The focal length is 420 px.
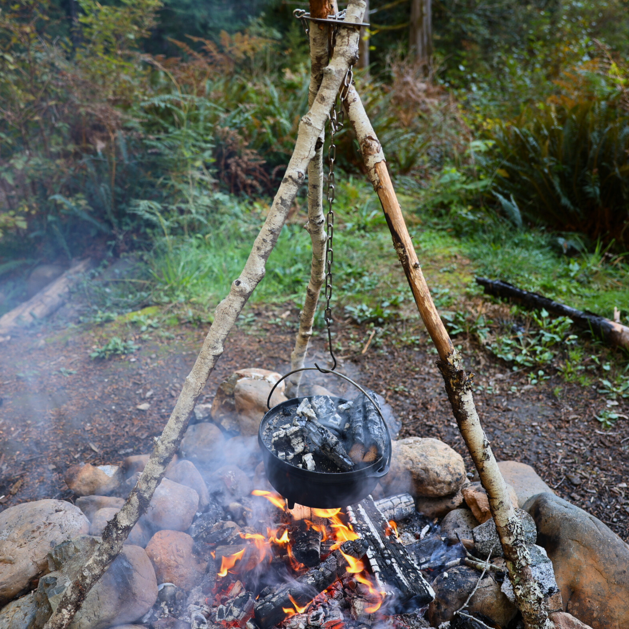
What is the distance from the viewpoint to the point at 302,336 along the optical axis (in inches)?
88.3

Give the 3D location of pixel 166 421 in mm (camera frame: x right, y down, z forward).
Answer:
(-1069, 772, 3014)

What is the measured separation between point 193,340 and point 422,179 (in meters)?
5.34

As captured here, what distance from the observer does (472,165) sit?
636 centimetres

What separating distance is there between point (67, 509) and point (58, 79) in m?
4.83

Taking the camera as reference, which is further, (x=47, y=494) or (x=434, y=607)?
(x=47, y=494)

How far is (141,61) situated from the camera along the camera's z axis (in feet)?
21.1

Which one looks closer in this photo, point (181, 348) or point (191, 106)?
point (181, 348)

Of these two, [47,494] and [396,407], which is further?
[396,407]

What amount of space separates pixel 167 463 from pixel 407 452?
4.48 ft

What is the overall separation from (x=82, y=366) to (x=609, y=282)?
16.8ft

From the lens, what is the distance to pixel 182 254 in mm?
4605

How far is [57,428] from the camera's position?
2.79 m

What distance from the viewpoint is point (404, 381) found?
3.44 meters

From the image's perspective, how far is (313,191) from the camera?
1867 mm

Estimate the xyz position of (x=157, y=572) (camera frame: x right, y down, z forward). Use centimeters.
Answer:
(-68, 111, 180)

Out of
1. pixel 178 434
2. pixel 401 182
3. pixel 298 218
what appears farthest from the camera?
pixel 401 182

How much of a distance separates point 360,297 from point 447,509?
2458 millimetres

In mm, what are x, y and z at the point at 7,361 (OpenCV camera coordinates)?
(-2542, 393, 3447)

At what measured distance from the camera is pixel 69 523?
189 cm

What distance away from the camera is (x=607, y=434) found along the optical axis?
2.84 m

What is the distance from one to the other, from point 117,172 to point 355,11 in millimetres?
4165

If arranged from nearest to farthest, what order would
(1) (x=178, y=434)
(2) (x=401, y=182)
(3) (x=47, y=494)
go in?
(1) (x=178, y=434) → (3) (x=47, y=494) → (2) (x=401, y=182)
